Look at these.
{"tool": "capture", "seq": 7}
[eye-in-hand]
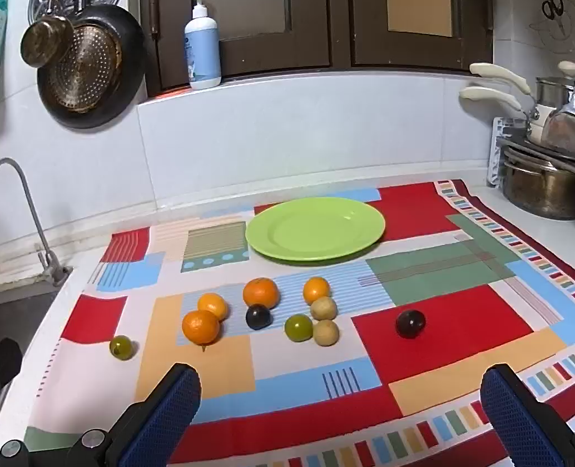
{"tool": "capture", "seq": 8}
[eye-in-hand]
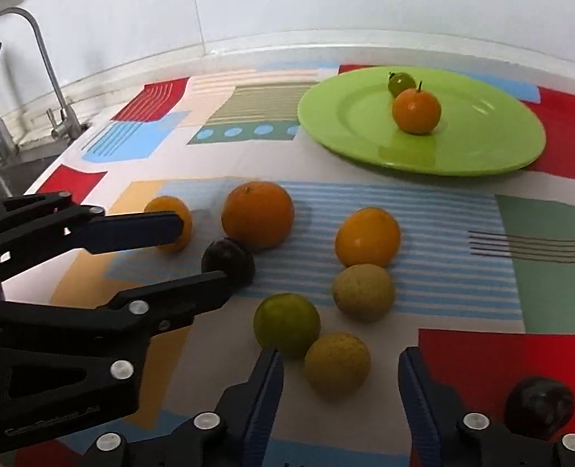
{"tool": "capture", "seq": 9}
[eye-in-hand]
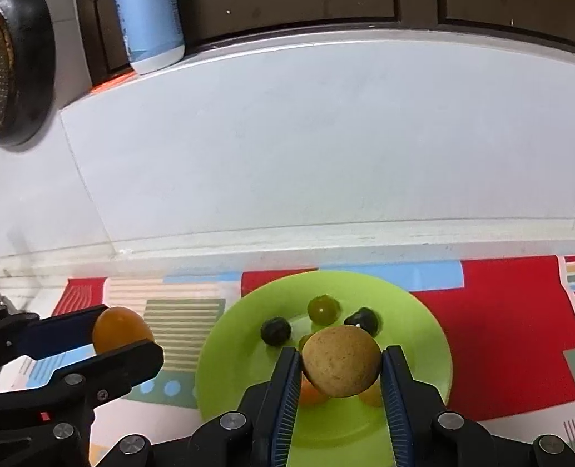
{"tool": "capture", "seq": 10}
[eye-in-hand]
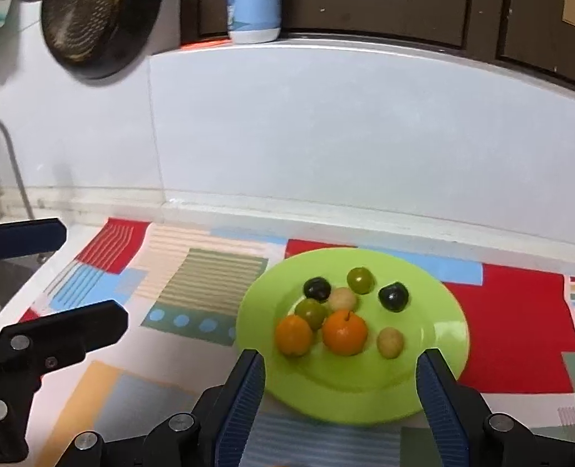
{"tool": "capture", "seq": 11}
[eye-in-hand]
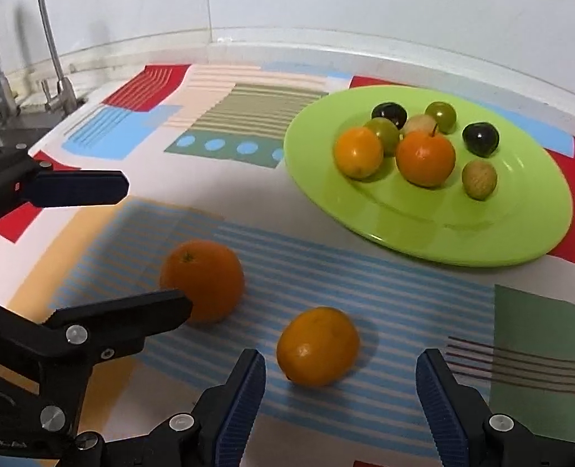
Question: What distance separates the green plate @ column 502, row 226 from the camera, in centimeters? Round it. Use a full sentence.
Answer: The camera is separated from the green plate @ column 502, row 226 by 18 centimetres.

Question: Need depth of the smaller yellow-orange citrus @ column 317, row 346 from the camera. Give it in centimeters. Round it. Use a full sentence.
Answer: Looking through the camera, the smaller yellow-orange citrus @ column 317, row 346 is about 12 centimetres away.

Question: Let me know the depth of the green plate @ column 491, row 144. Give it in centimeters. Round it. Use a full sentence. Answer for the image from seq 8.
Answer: The range from the camera to the green plate @ column 491, row 144 is 23 centimetres.

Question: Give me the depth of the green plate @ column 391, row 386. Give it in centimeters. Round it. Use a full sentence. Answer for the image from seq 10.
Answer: The distance between the lens and the green plate @ column 391, row 386 is 25 centimetres.

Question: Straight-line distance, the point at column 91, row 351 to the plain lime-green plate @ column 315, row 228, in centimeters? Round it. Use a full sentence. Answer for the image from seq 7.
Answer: The straight-line distance between the point at column 91, row 351 and the plain lime-green plate @ column 315, row 228 is 38 centimetres.

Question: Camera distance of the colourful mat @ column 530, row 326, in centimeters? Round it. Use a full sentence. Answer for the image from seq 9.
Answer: The distance between the lens and the colourful mat @ column 530, row 326 is 26 centimetres.

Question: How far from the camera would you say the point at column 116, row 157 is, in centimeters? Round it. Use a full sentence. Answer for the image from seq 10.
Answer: The range from the camera to the point at column 116, row 157 is 44 centimetres.

